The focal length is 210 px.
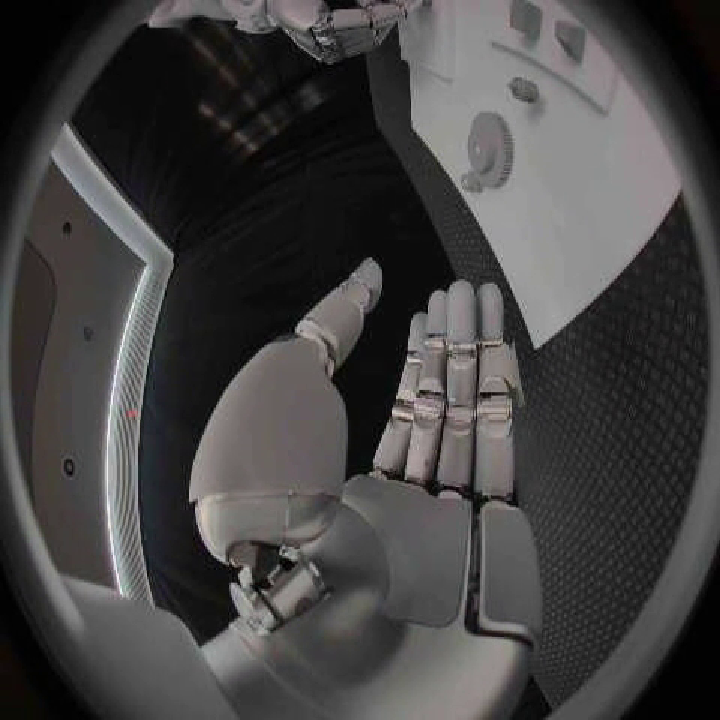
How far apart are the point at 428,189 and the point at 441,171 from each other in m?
0.09

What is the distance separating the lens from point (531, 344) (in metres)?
0.17

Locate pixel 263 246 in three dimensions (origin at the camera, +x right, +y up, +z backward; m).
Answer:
(-0.602, 0.545, -1.067)

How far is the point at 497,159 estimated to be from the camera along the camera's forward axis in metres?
0.12

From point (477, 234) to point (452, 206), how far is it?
80 mm

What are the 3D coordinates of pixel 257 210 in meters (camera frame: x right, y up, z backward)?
(-0.768, 0.865, -1.205)

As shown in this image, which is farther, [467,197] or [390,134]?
[390,134]

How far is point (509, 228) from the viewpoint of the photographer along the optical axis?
15.3 cm

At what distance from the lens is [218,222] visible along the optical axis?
1.27 metres

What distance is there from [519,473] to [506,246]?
23.7 centimetres

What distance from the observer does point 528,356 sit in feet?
0.58

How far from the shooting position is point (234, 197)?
1.22 metres

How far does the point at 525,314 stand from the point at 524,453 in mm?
148

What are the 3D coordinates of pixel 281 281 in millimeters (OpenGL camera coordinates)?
(-416, 319, -957)

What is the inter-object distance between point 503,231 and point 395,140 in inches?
17.71

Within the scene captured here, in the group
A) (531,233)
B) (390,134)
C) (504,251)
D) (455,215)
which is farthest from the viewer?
(390,134)

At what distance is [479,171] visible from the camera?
0.477ft

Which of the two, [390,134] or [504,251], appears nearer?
[504,251]

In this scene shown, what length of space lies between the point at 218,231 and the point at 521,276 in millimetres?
1834

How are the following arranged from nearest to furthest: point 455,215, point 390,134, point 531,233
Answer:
point 531,233 < point 455,215 < point 390,134

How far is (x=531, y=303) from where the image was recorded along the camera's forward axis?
0.497ft

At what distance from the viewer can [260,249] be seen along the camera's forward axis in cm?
106.4
